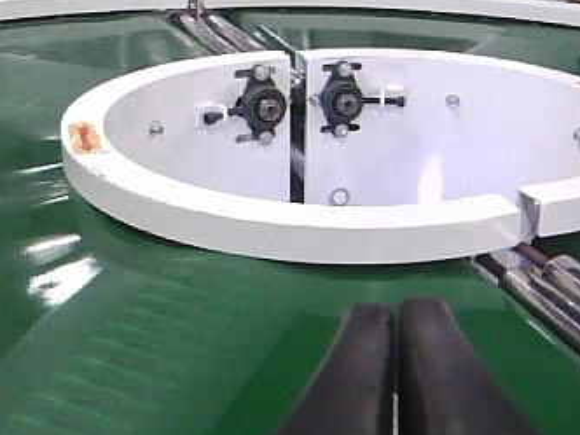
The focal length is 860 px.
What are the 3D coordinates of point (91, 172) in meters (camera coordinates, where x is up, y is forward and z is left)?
(0.039, 0.756, 0.166)

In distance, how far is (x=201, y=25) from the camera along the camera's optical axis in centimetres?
148.8

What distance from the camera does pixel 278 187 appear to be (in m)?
1.192

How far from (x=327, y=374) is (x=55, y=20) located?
148.3 cm

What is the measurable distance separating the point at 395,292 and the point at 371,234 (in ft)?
0.161

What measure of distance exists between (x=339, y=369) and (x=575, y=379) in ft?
1.575

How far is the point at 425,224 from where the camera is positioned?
0.661 m

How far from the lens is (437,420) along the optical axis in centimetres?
8.7

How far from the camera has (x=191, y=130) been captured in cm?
107.5

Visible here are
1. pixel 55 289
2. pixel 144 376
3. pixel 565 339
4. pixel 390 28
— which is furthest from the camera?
pixel 390 28

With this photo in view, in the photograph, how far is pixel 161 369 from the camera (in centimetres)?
55.7

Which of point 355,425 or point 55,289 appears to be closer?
point 355,425

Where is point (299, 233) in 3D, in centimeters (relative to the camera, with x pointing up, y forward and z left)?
(-1.2, 66.3, -0.8)

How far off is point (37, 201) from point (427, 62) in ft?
1.936

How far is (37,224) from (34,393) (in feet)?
0.781

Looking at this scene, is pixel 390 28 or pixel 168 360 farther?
pixel 390 28

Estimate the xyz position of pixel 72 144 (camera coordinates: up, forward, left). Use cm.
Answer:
(6.8, 81.5, 19.6)

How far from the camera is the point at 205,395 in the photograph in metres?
0.533

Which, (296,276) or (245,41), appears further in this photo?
(245,41)

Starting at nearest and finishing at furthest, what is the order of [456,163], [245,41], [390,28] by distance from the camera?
1. [456,163]
2. [245,41]
3. [390,28]

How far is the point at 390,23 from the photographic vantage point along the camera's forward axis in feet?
5.173

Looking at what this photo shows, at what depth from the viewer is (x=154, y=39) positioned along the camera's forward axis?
1.392 metres

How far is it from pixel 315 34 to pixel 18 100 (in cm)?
57.9
